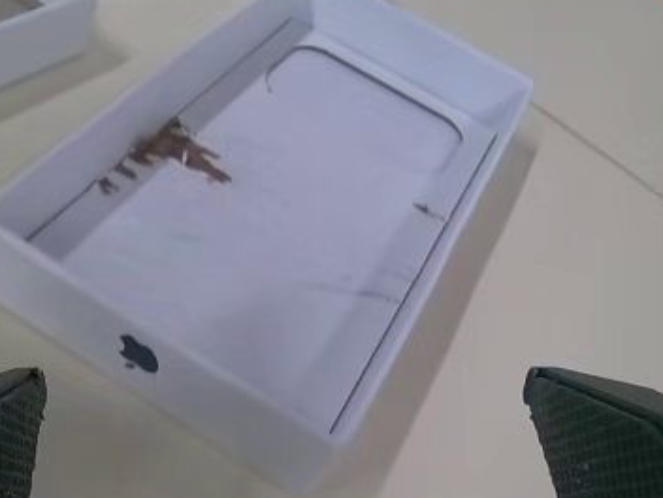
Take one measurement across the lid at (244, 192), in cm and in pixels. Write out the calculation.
Physical size ≈ 12.5 cm
Endpoints: (102, 113), (462, 314)
Size in the image = sqrt((462 - 102)^2 + (314 - 113)^2) = 412 px
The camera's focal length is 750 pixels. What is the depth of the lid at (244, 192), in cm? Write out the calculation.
Distance from the camera = focal length * physical size / size in the image = 750 * 12.5 / 412 = 22.8 cm
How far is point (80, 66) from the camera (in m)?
0.259
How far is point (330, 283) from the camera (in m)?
0.226
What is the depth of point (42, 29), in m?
0.234
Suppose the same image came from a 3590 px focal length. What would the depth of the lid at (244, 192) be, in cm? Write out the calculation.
Distance from the camera = focal length * physical size / size in the image = 3590 * 12.5 / 412 = 108.9 cm
